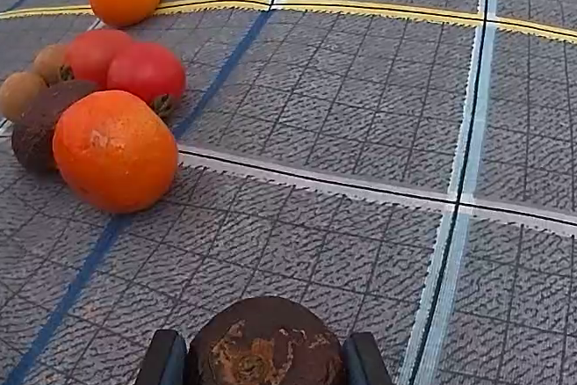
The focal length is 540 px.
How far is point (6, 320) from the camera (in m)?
0.153
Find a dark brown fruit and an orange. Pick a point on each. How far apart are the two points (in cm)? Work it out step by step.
Dark brown fruit: pixel (265, 372), depth ≈ 10.9 cm
Orange: pixel (114, 150), depth ≈ 15.4 cm
Gap in the image plane ≈ 6.7 cm
Depth gap = 15.4 - 10.9 = 4.5 cm
Distance = sqrt(gap in the image plane^2 + depth gap^2) = sqrt(6.7^2 + 4.5^2) = 8.1 cm
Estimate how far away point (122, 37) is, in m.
0.220
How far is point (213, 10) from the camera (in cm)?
26.6
